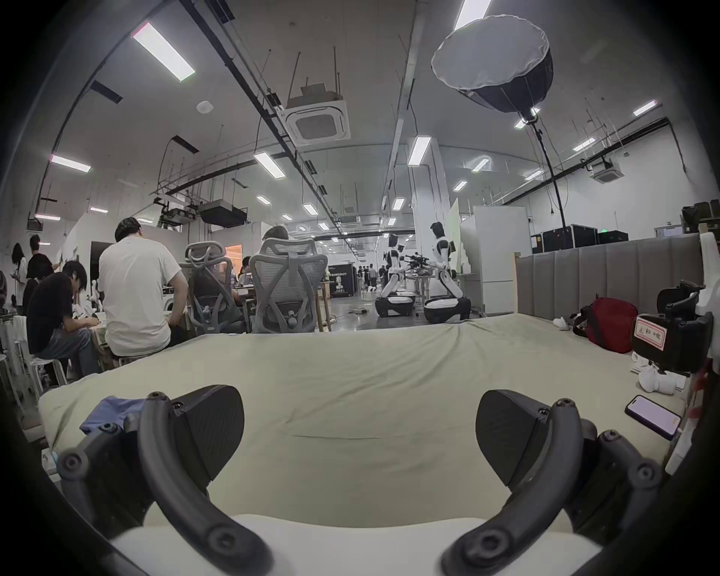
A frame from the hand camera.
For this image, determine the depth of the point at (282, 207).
around 7.54 meters

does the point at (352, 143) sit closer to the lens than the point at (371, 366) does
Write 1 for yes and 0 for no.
0

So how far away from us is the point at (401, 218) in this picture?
around 7.81 meters

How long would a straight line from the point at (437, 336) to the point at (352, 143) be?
around 6.73 meters

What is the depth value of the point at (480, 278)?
around 2.98 meters

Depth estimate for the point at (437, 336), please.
around 0.89 meters

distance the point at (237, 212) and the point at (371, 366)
around 7.39 meters

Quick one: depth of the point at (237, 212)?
around 6.07 meters

